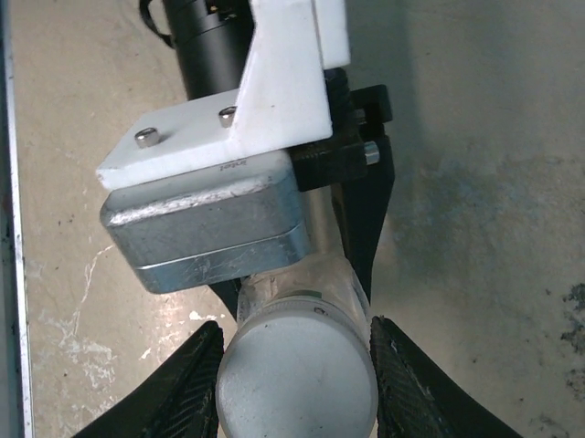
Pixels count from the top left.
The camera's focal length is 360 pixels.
Can you measure the spot at (526, 171) to the white cap at (297, 388)? Give it in centimeters. Number only.
Answer:
23
Check: the white cap at (297, 388) nearer than 5 centimeters to camera? (yes/no)
Answer:
no
Camera distance of the spot at (303, 416)? Give it in centimeters. Number only.
Answer:
8
I want to know how far the spot at (501, 98) is from the camera. Give it in centimeters. Number only.
Answer:
24
What's the depth of the spot at (436, 94) in this frame? Give it in centimeters. Number only.
Answer:
25
